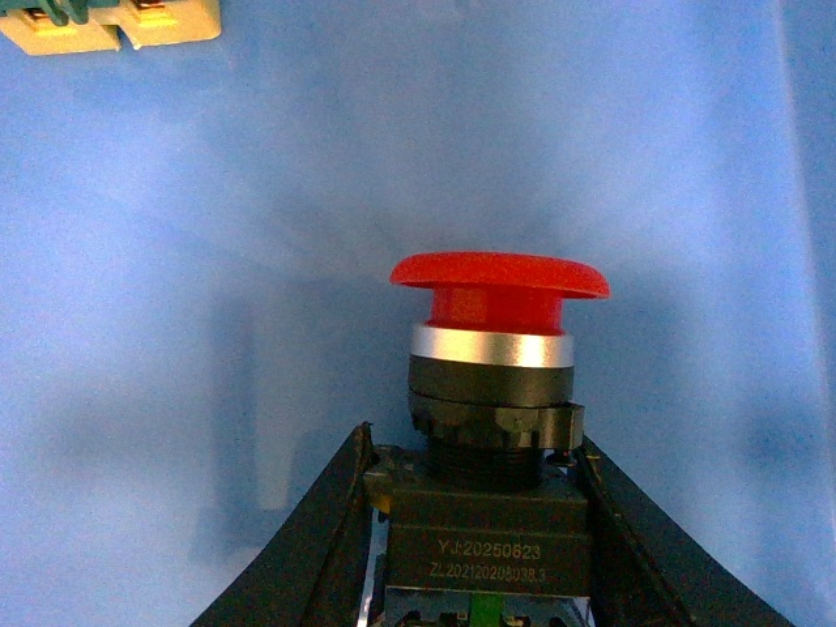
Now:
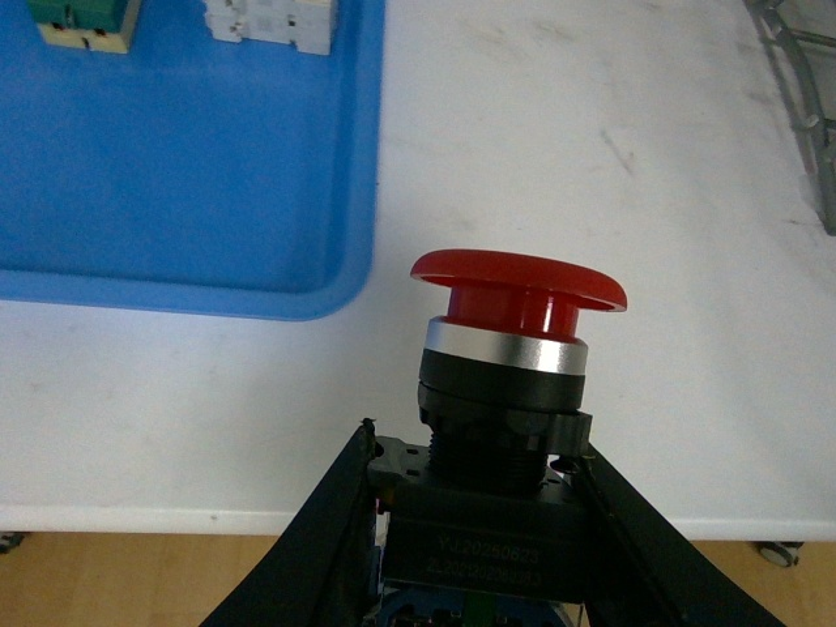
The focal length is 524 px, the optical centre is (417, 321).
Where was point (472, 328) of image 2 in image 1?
moved
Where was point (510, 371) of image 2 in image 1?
moved
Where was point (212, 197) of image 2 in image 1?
out of view
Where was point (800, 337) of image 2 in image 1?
out of view
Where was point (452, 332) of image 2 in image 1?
moved
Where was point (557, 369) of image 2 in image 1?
moved
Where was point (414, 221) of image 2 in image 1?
hidden
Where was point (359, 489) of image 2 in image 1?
on the gripper
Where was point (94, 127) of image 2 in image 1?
out of view
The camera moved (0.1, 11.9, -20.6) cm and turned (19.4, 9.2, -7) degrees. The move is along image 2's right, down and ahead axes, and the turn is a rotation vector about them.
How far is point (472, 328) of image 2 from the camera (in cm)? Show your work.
In image 1: it moved, so can't triangulate
Depth by eye ≈ 8.2 cm
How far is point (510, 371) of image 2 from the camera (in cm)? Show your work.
In image 1: it moved, so can't triangulate
Depth by eye ≈ 8.0 cm
